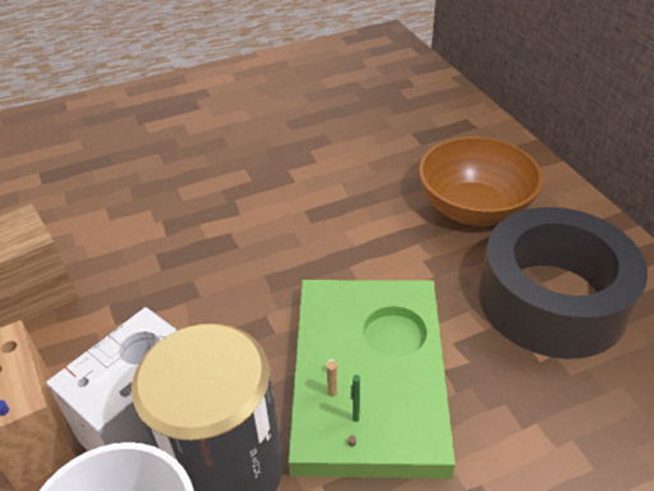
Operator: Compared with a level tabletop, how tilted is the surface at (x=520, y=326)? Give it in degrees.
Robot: 90 deg.
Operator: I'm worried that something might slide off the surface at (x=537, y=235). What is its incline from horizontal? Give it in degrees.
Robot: 90 deg.
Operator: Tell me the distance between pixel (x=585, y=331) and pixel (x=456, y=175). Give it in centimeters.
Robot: 22 centimetres.
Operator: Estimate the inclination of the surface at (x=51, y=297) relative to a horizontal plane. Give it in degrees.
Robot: 90 deg.
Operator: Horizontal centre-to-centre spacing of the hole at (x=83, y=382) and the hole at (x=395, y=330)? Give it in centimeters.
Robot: 21 centimetres.
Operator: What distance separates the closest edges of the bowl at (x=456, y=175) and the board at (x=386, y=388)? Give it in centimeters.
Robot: 7 centimetres.
